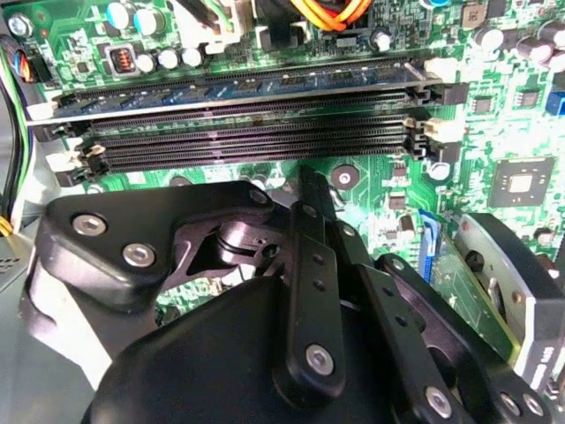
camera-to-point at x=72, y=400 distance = 167 mm
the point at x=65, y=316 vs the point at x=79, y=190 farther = The point at x=79, y=190
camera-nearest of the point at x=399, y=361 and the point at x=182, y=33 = The point at x=399, y=361
